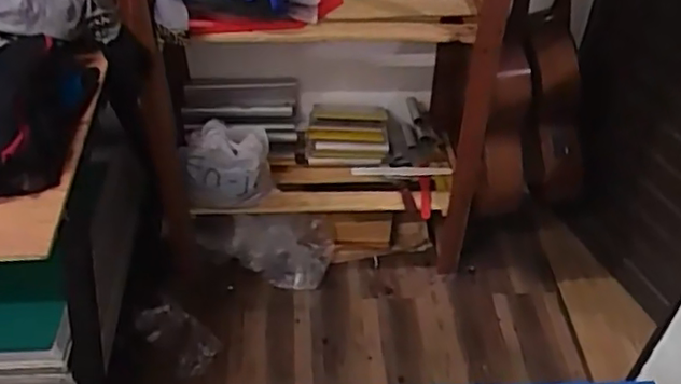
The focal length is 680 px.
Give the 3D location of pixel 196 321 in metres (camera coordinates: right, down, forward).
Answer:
(-0.388, 0.350, 1.826)

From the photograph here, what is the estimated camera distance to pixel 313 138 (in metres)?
1.889

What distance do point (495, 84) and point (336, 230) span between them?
673 mm

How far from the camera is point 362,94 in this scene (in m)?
1.984

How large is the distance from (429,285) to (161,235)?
0.787m

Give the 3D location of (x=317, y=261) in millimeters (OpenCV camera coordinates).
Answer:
(-66, 198, 1926)

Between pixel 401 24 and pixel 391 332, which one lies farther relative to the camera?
pixel 391 332

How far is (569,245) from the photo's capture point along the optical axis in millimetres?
2096

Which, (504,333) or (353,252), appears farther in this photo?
(353,252)

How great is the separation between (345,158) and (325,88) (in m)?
0.210

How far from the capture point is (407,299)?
192.1cm

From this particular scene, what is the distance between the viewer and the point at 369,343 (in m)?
1.934

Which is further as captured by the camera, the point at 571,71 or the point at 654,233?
the point at 654,233

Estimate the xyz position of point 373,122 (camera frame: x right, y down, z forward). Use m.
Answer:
(0.090, -0.191, 1.857)

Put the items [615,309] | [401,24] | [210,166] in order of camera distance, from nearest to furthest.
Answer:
[401,24], [210,166], [615,309]

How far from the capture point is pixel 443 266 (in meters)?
2.037

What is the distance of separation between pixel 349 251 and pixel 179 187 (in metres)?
0.575

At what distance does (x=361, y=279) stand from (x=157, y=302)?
1.935 ft

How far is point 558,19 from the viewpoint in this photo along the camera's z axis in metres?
1.623

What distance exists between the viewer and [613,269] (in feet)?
6.578

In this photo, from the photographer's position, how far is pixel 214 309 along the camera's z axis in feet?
6.215

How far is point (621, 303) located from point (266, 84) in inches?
46.41

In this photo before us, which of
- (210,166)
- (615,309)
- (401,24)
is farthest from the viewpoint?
(615,309)
